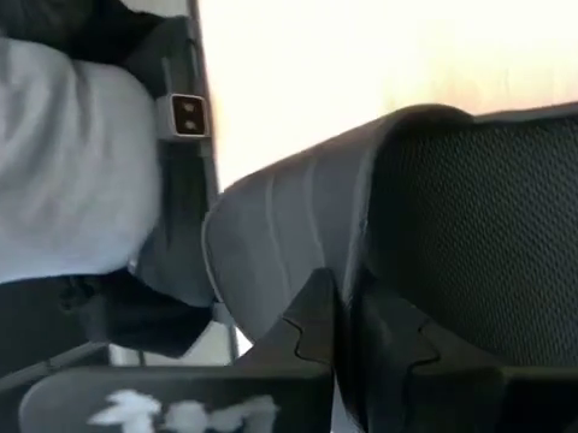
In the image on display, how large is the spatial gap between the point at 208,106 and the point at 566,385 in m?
0.409

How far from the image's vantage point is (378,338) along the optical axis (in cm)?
7.1

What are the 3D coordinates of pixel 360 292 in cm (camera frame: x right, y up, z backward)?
(1.6, -1.7, -8.6)

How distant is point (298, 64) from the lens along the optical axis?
1.101 feet

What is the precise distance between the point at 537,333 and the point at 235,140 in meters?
0.319

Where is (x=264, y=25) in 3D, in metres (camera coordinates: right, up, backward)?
(-0.022, 0.171, -0.349)

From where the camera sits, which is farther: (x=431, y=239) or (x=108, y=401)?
(x=431, y=239)

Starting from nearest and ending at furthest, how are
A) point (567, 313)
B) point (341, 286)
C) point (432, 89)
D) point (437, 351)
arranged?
point (437, 351)
point (341, 286)
point (567, 313)
point (432, 89)

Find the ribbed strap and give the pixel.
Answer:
[277,229]

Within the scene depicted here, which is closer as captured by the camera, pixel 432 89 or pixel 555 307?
pixel 555 307

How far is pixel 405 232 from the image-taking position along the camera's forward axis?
147 mm

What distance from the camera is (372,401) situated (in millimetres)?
76

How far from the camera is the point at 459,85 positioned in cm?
26.1

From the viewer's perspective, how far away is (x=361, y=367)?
3.30 inches

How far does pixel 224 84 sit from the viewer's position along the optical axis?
0.389 metres

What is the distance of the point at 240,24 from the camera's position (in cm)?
36.5

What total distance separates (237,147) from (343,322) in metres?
0.322

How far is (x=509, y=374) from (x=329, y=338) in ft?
0.115
